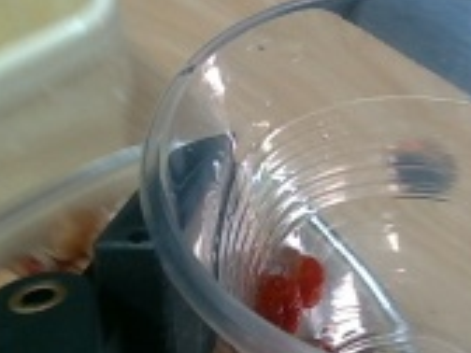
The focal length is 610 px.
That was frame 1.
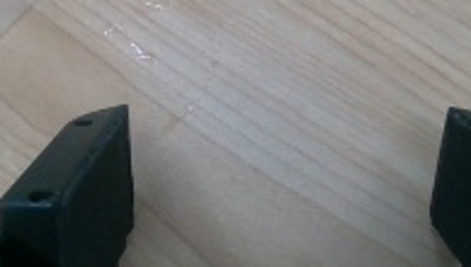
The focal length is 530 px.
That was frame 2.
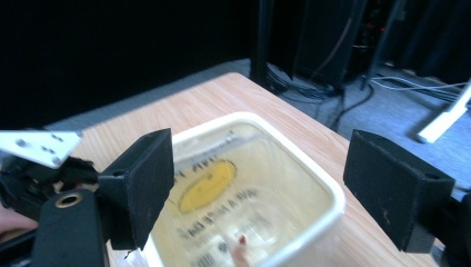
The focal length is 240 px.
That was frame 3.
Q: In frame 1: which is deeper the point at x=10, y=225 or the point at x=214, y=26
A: point at x=214, y=26
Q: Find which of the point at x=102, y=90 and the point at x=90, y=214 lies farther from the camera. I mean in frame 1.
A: point at x=102, y=90
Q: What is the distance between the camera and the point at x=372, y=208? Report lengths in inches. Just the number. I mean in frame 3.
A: 3.4
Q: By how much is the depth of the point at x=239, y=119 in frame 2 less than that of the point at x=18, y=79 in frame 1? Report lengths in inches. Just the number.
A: 4.9
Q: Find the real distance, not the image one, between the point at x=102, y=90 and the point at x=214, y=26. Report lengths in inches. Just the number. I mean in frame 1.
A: 8.9
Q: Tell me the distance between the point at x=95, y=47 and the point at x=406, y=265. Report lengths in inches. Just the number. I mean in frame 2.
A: 3.3
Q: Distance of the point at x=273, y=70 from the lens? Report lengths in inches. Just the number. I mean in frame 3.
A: 65.4
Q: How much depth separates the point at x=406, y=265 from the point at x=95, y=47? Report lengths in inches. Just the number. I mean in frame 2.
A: 1.0
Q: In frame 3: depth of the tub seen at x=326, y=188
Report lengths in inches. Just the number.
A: 8.0
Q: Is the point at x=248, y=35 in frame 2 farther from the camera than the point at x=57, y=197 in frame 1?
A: nope
